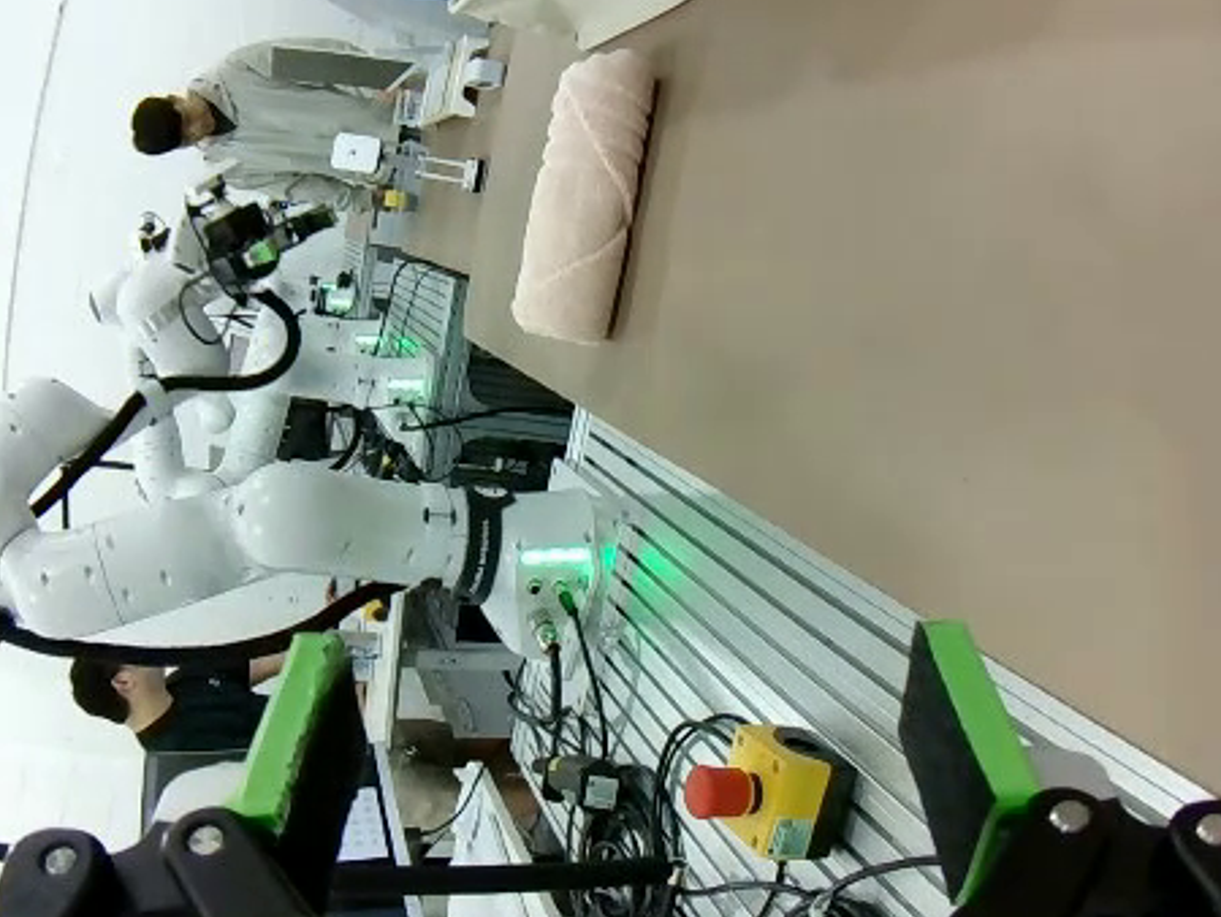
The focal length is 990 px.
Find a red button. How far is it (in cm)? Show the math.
Pixel: (709, 790)
Endpoints: (685, 792), (761, 792)
Size in pixels = 761 - 685 = 76 px
Real size ~ 5.1 cm
Depth = focal length * real size / size in pixels = 990 * 5.1 / 76 = 66.4 cm
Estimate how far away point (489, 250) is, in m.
1.086
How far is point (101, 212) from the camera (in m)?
4.468
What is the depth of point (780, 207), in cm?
52.8
